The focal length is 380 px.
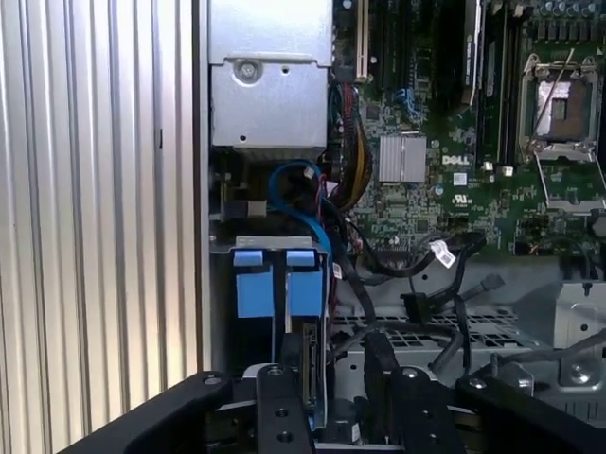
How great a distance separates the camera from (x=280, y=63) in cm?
19.9

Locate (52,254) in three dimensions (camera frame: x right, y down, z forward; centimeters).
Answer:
(-24.7, 2.3, 36.4)

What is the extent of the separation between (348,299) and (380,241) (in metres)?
0.067

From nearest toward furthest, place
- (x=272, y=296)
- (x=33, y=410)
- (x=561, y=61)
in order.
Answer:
(x=272, y=296)
(x=561, y=61)
(x=33, y=410)

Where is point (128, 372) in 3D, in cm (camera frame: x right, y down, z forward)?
(-18.0, 14.5, 38.1)

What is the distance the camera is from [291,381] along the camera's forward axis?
4.17 inches

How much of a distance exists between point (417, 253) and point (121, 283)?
0.962ft

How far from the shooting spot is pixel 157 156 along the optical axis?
1.197 ft

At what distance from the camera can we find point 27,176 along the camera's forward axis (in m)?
0.356

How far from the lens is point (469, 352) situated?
28.5 cm

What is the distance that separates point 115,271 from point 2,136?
0.540 ft

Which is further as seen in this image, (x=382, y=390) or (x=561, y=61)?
(x=561, y=61)

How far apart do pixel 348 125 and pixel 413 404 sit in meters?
0.210

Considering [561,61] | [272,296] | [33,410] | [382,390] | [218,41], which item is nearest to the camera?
[382,390]

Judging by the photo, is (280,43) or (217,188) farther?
(217,188)

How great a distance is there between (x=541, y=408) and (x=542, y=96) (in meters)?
0.349

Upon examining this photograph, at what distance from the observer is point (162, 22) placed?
35.4 cm

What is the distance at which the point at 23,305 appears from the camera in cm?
36.7

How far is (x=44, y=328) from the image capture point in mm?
372

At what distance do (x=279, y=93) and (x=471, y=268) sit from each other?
27.7 centimetres

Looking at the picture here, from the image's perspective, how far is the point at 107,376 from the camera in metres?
0.380

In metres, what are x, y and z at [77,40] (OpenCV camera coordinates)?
(-0.214, -0.181, 0.349)

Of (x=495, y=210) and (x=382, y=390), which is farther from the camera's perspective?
(x=495, y=210)
